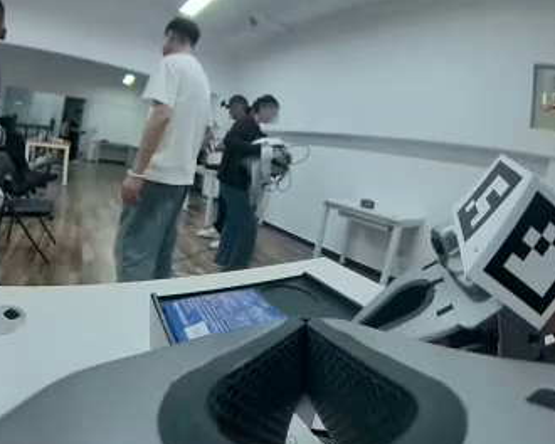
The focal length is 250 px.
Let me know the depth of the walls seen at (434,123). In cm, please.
Roughly 191 cm.
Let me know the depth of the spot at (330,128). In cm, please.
Roughly 277 cm.
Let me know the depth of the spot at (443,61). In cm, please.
Roughly 174 cm.
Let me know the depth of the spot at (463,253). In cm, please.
Roughly 12 cm.
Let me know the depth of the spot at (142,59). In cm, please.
Roughly 330 cm.
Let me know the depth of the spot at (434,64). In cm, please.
Roughly 181 cm.
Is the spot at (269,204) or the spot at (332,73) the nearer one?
The spot at (332,73).
